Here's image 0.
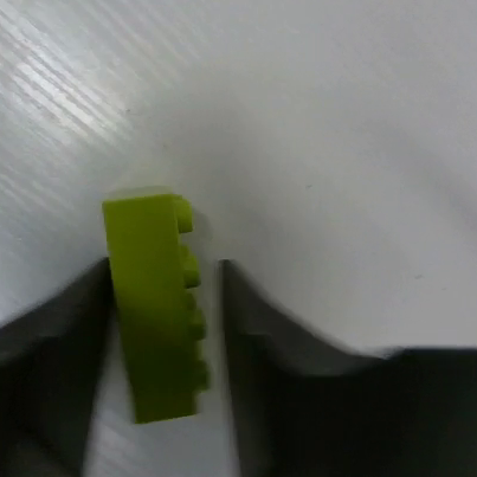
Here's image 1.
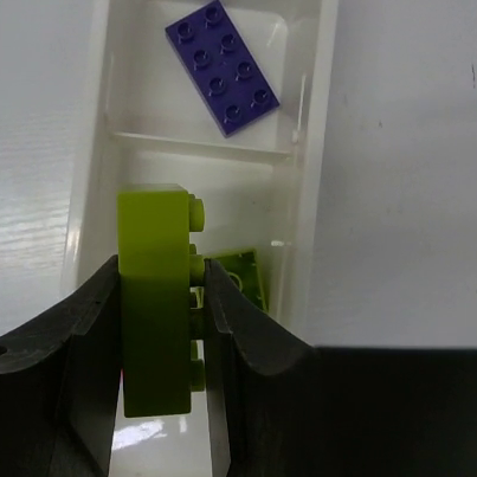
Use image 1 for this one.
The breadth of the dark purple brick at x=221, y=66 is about 3.2 centimetres.
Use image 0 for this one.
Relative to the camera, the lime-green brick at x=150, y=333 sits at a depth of 12.6 centimetres.
